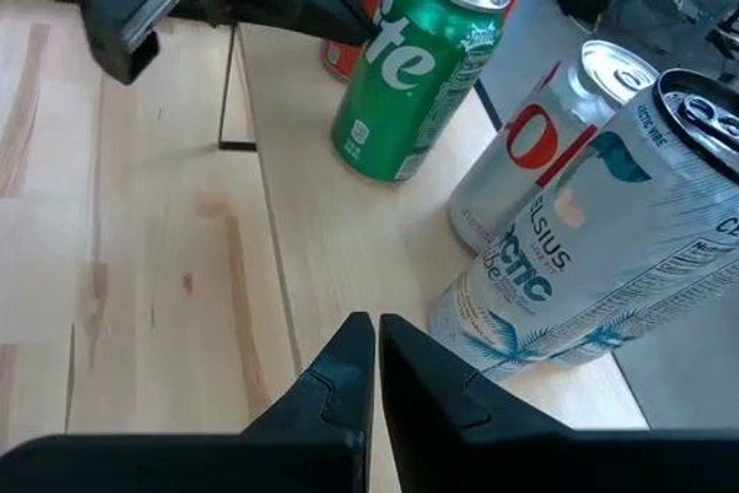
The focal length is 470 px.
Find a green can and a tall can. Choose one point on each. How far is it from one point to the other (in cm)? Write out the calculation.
Green can: pixel (425, 57), depth ≈ 23.6 cm
Tall can: pixel (586, 87), depth ≈ 21.0 cm
Offset across the image ≈ 7.2 cm
Depth offset = 23.6 - 21.0 = 2.6 cm
Straight-line distance = √(offset across the image² + depth offset²) = √(7.2² + 2.6²) = 7.7 cm
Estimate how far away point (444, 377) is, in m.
0.074
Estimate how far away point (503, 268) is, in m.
0.195
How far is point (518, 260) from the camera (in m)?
0.187
